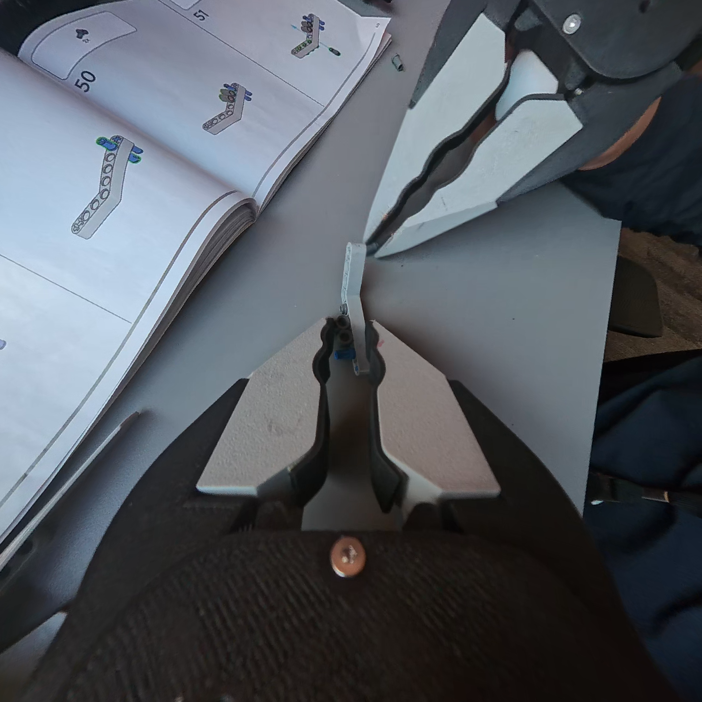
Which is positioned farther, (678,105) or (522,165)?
(678,105)

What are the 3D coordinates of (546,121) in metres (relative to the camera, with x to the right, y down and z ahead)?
(0.083, -0.098, 0.126)

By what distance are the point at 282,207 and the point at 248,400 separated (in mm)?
124

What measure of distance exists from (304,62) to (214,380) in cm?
21.5

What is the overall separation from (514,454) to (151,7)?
290mm

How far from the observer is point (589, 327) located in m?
0.206

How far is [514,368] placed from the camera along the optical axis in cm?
18.0

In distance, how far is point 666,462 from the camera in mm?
226

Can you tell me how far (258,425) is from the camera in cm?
7.9

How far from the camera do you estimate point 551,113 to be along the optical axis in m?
0.124

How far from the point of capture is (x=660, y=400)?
25.0cm

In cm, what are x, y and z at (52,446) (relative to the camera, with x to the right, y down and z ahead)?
(-10.8, 3.5, 10.6)

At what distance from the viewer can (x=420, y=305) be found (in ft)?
0.569

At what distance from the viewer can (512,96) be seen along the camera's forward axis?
0.455 feet

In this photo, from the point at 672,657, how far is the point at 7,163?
17.25 inches

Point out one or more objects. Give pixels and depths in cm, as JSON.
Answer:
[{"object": "grey table", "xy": [475, 342], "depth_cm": 17.8}, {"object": "grey bent lego beam", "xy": [351, 289], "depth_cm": 15.2}, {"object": "open instruction booklet", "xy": [133, 152], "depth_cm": 12.1}]
